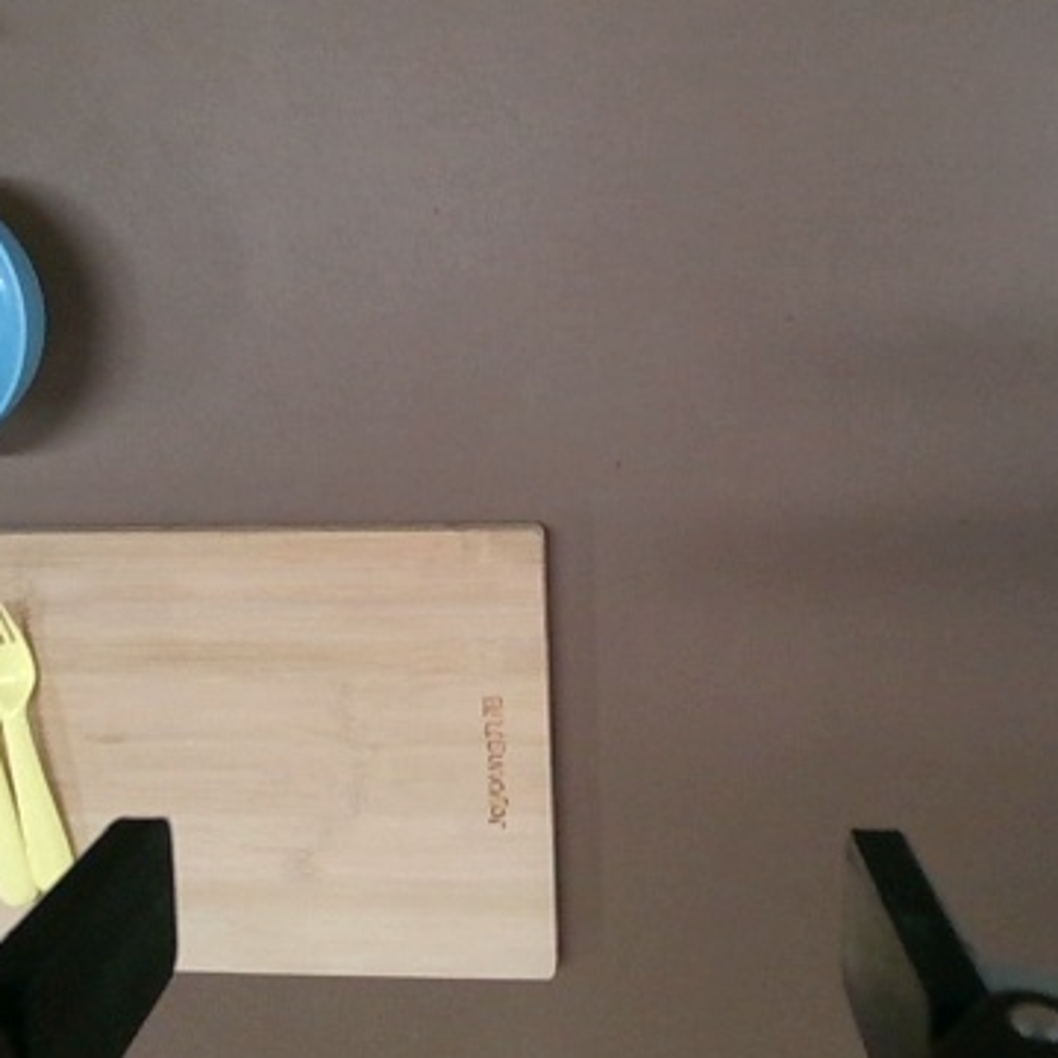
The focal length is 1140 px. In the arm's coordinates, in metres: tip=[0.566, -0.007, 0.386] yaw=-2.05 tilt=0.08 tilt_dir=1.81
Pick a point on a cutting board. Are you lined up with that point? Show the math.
Cutting board: pixel (321, 697)
Where the gripper would land: (609, 477)
Gap right in the image ≈ -0.146 m
Gap up in the image ≈ -0.110 m
Image right, in the arm's axes = (cos(yaw), sin(yaw)) = (cos(-2.05), sin(-2.05)) = (-0.461, -0.887)
Image up, in the arm's axes = (-sin(yaw), cos(yaw)) = (0.887, -0.461)
Move = gap right * image right + gap up * image up = -0.146 * (-0.461, -0.887) + (-0.110) * (0.887, -0.461) = (-0.030, 0.180) m
Goal = tip + move = (0.566, -0.007) + (-0.030, 0.180) = (0.536, 0.173) m
Length of the move = sqrt((-0.030)^2 + 0.180^2) = 0.182 m
Lined up (within 0.02 m)? 0.182 >= 0.02, so no
